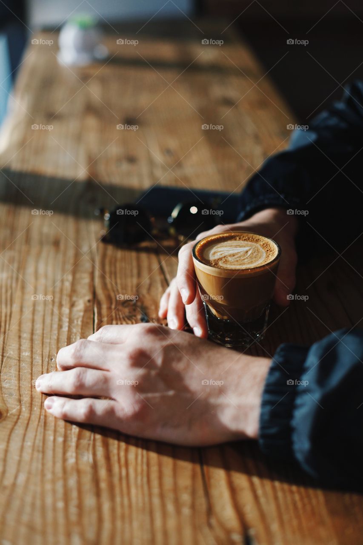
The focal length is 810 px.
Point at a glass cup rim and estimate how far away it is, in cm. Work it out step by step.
Position in the image: (238, 270)
Opposite edges: (192, 250), (280, 255)
Apparent span = √((280 − 192)² + (255 − 250)²) = 88 px
True span ≈ 7.5 cm
Depth = focal length × true span ÷ apparent span = 810 × 7.5 ÷ 88 = 69.0 cm
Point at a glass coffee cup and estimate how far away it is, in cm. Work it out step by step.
Position in the image: (236, 284)
Opposite edges: (236, 231), (237, 345)
Apparent span = √((237 − 236)² + (345 − 231)²) = 114 px
True span ≈ 10.1 cm
Depth = focal length × true span ÷ apparent span = 810 × 10.1 ÷ 114 = 71.8 cm
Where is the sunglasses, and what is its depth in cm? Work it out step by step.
Position in the image: (155, 227)
Opposite edges: (105, 227), (217, 217)
Apparent span = √((217 − 105)² + (227 − 217)²) = 112 px
True span ≈ 12.8 cm
Depth = focal length × true span ÷ apparent span = 810 × 12.8 ÷ 112 = 92.6 cm
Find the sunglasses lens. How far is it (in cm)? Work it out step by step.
Position in the image: (192, 218)
Opposite edges: (168, 222), (215, 214)
Apparent span = √((215 − 168)² + (222 − 214)²) = 48 px
True span ≈ 5.4 cm
Depth = focal length × true span ÷ apparent span = 810 × 5.4 ÷ 48 = 91.1 cm
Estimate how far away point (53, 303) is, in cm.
79.8
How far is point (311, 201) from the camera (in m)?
0.897
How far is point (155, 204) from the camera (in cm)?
99.3
